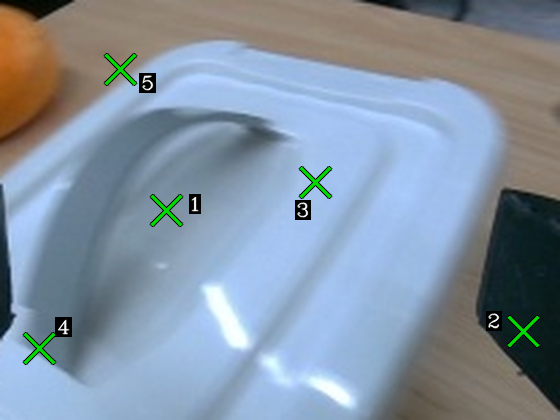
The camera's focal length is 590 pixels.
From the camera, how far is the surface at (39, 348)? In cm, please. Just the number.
17.4
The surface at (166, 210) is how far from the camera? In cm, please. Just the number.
20.5
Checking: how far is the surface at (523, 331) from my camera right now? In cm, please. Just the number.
9.4
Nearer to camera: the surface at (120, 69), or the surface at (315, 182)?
surface at (315, 182)
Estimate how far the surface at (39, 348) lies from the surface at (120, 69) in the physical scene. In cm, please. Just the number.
42.6
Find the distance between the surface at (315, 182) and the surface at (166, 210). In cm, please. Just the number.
5.6
